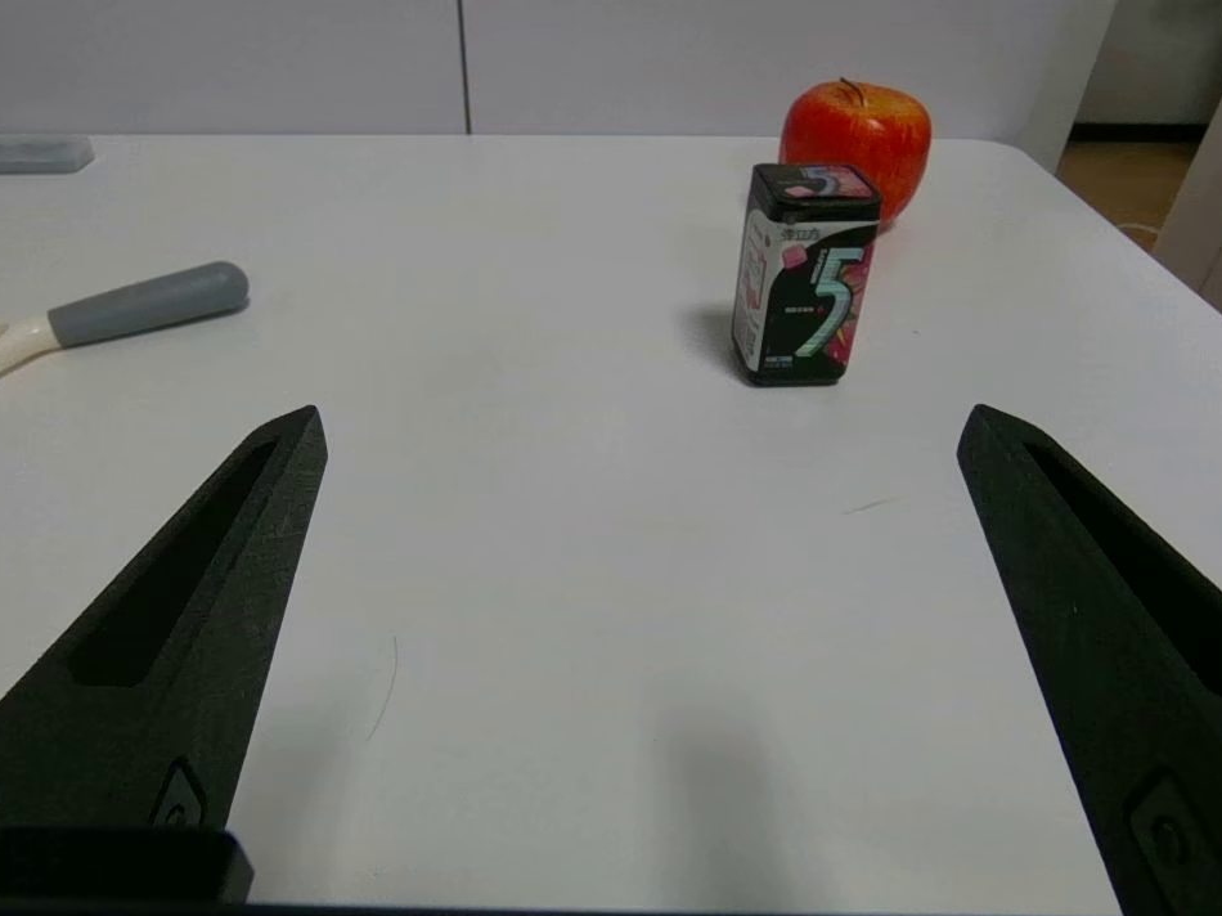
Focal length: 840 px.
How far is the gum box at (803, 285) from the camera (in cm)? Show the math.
True size ≈ 8.9 cm
Endpoints: (789, 386), (821, 163)
Size in pixels = √((821 − 789)² + (386 − 163)²) = 225 px
Depth = focal length × true size / size in pixels = 840 × 8.9 / 225 = 33.2 cm
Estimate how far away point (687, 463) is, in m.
0.318
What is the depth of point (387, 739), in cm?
22.5
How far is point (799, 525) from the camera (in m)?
0.291
